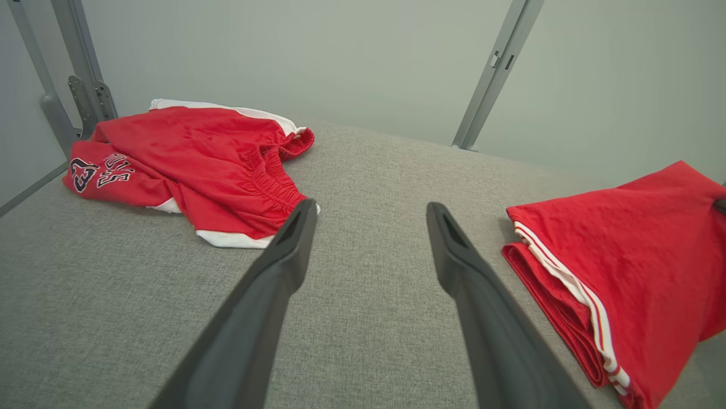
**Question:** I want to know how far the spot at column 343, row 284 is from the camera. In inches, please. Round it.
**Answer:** Depth: 9 inches.

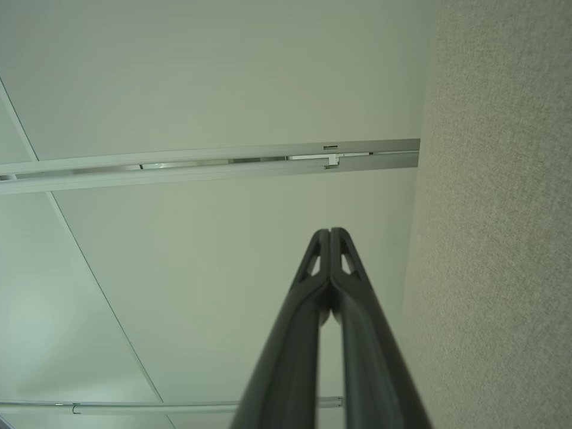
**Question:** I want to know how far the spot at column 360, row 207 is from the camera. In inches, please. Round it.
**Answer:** Depth: 29 inches.

